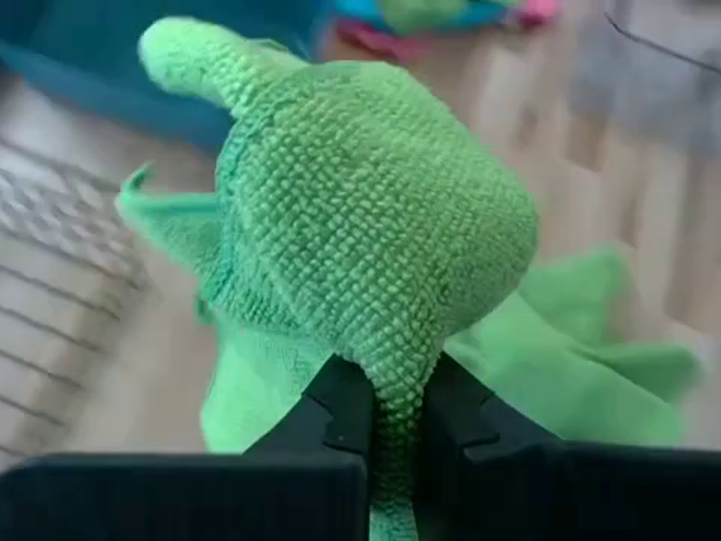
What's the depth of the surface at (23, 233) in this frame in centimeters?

38.1

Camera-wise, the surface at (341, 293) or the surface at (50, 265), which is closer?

surface at (341, 293)

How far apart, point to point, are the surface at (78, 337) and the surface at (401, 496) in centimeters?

35.6

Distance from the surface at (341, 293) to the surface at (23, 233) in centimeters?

39.9

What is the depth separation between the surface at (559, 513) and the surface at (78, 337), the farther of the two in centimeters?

32.1

